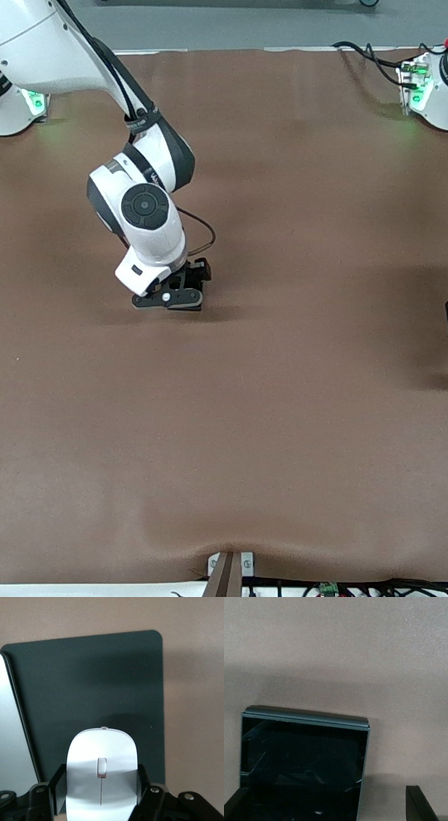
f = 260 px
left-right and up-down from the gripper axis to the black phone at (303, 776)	0.6 inches left, then 0.6 inches up
